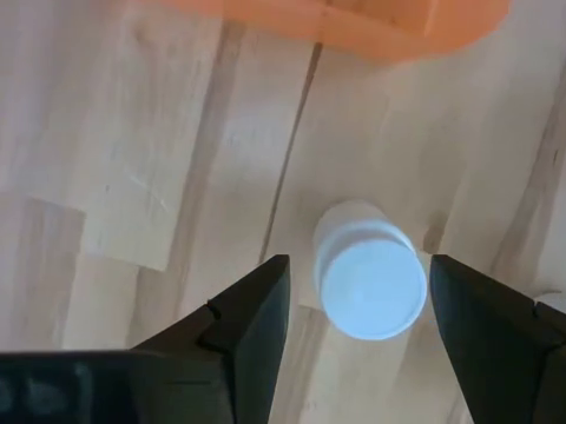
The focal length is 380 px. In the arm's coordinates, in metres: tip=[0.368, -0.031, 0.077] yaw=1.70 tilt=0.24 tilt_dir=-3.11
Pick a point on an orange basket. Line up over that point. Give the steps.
Orange basket: at (388, 30)
Spot straight below the gripper: (364, 263)
Offset right in the image ≈ 0.017 m
Offset up in the image ≈ 0.095 m
Image right, in the arm's axes = (cos(yaw), sin(yaw)) = (cos(1.70), sin(1.70)) = (-0.129, 0.992)
Image up, in the arm's axes = (-sin(yaw), cos(yaw)) = (-0.992, -0.129)
Move = offset right × image right + offset up × image up = 0.017 × (-0.129, 0.992) + 0.095 × (-0.992, -0.129) = (-0.096, 0.005) m
New position = tip + move = (0.368, -0.031) + (-0.096, 0.005) = (0.272, -0.026) m
Distance to move = √((-0.096)² + 0.005²) = 0.096 m
Already lined up (within 0.02 m)? 0.096 ≥ 0.02, so no
